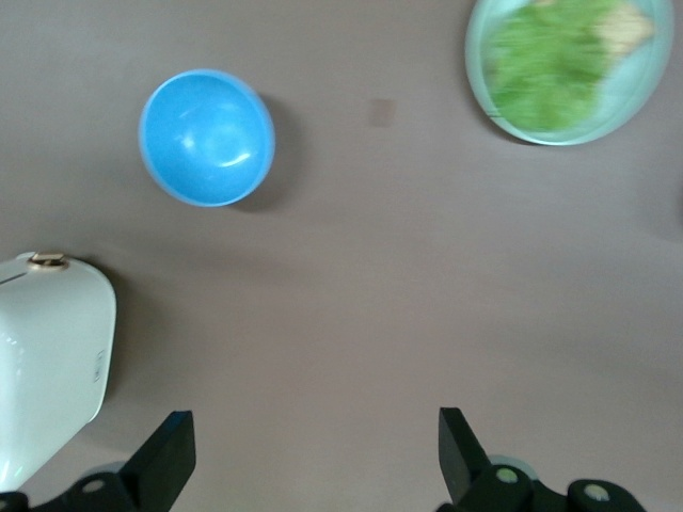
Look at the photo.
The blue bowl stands 0.052 metres high.
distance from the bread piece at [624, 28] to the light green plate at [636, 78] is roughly 0.055 metres
